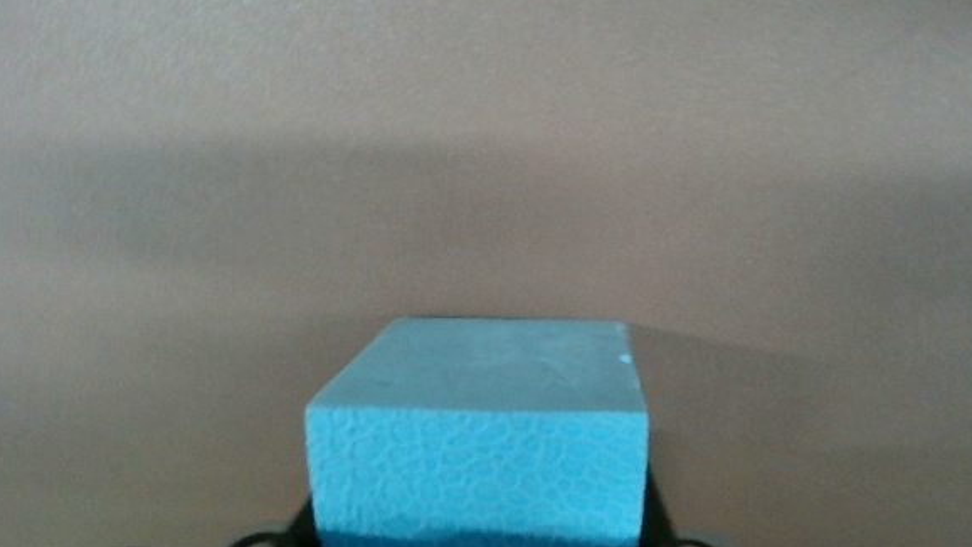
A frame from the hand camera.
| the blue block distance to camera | 11.3 cm. |
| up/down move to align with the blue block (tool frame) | Up: 3.4 cm. |
